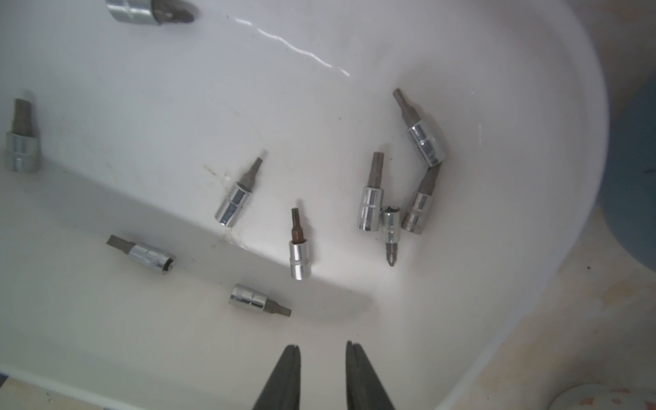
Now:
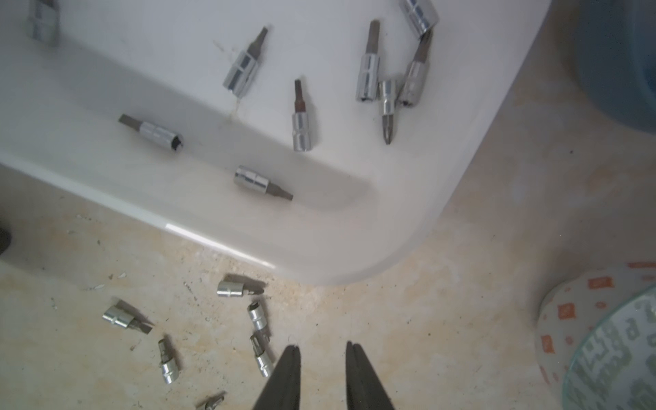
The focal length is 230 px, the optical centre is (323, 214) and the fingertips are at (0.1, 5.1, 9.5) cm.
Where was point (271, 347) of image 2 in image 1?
out of view
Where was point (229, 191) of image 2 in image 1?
[222, 310]
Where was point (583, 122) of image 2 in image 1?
[600, 243]
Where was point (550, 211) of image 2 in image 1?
[562, 323]
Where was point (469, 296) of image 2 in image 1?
[474, 398]
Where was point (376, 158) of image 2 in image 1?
[379, 276]
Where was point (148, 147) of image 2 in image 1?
[137, 271]
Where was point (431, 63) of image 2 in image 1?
[439, 191]
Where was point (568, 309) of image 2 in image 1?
out of view
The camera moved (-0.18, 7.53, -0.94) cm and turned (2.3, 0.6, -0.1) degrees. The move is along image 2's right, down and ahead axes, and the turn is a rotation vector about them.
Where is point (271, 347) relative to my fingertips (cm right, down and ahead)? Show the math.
Same point in image 1: out of view, so can't triangulate
Depth ~ 19.1 cm
Right of the camera ~ -4.3 cm
Down from the camera ~ 10.3 cm
From the fingertips = (right, down, depth) - fingertips = (-4.3, 10.3, 19.1) - (0.1, 5.1, 9.5) = (-4.4, 5.2, 9.6) cm
Between the fingers? no
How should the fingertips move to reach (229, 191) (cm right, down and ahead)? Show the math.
Same point in image 1: (222, 310)
Lens distortion: small
Without the rotation = (222, 310) rotated by (-2.3, -0.6, 0.1) degrees = (217, 321)
Disparity in y = 321 - 191 = 130 px
Pixels from centre = 321 - 214 = 107 px
Depth = (focal length * move down - pixels from centre * move ahead) / disparity = (230 * 7.53 - 107 * (-0.94)) / 130 = (1731.9 - (-100.58)) / 130 = 1832.48 / 130 = 14.1 cm
Right of the camera = (x - centre x) * depth / focal length = (229 - 323) * 14.1 / 230 = -5.8 cm
Down from the camera = (y - centre y) * depth / focal length = (191 - 214) * 14.1 / 230 = -1.4 cm
From the fingertips = (right, down, depth) - fingertips = (-5.8, -1.4, 14.1) - (0.1, 5.1, 9.5) = (-5.9, -6.5, 4.6) cm
Between the fingers? no
